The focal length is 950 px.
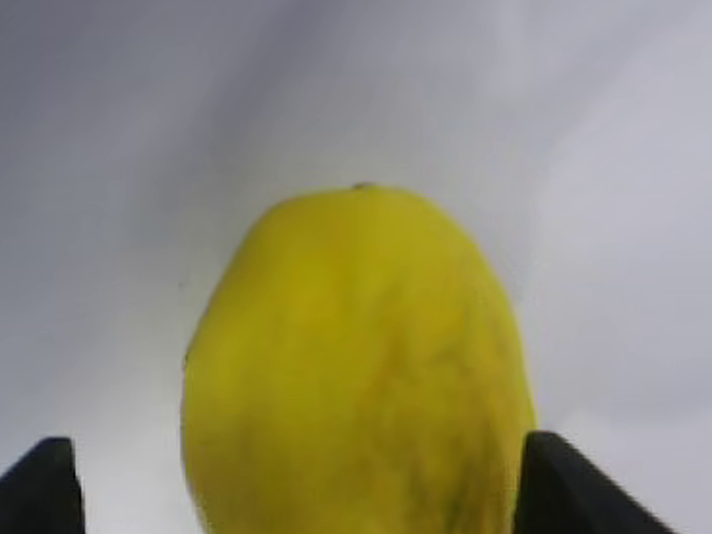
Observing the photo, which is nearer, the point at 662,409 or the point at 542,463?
the point at 542,463

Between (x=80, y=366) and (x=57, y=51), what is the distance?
0.053m

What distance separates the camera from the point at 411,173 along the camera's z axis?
17.2cm

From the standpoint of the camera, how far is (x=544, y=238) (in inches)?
7.19

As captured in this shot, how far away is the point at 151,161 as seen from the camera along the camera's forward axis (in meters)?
0.160

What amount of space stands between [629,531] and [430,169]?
0.301 ft

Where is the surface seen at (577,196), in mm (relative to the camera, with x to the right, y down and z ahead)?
(42, -13, 183)

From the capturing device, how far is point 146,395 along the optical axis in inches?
6.48

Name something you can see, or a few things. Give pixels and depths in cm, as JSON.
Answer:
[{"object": "white table", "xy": [689, 105], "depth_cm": 18.4}]

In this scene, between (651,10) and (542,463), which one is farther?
(651,10)

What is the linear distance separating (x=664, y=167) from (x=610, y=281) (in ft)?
0.078

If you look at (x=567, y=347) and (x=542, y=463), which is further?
(x=567, y=347)

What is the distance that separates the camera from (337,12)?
0.526 feet

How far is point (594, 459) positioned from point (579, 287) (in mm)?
35

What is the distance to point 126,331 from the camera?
0.533 feet

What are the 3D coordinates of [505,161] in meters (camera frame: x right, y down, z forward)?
(0.027, -0.019, 0.177)

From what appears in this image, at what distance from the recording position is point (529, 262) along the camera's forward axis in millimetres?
182

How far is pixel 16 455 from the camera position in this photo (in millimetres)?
161
